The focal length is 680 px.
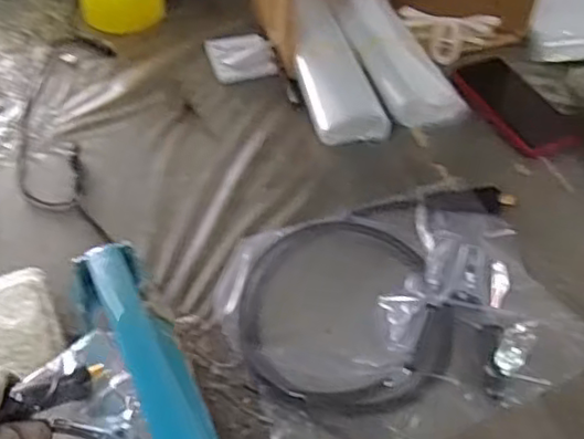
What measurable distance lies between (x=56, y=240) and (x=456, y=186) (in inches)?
17.09

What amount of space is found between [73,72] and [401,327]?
0.548 metres

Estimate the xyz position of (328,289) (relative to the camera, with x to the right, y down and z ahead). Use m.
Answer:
(0.034, 0.066, 0.669)

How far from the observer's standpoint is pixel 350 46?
0.875 m

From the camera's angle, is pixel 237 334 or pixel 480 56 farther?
pixel 480 56

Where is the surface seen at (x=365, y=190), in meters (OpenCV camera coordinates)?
(0.080, -0.032, 0.757)

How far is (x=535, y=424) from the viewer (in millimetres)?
608

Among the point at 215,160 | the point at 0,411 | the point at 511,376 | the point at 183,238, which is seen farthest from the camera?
the point at 215,160

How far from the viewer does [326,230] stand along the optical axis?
0.719m

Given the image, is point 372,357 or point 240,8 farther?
point 240,8

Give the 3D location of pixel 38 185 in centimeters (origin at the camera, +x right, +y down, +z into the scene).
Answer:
(-28.8, -3.8, 74.8)

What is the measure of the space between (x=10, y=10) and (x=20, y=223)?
1.404 ft

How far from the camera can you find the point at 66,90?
33.75 inches

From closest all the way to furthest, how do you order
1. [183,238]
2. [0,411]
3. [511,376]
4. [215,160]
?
[0,411]
[511,376]
[183,238]
[215,160]

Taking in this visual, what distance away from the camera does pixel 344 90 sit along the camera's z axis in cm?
84.3

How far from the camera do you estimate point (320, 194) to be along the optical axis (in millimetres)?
753

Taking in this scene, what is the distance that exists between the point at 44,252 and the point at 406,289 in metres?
0.370

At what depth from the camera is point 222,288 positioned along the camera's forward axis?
0.669 meters

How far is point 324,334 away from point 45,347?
0.245 metres

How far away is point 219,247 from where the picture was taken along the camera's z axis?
700 mm

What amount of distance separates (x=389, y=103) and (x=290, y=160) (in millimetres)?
136

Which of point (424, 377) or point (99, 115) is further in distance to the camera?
point (99, 115)

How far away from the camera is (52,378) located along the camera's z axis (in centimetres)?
48.4
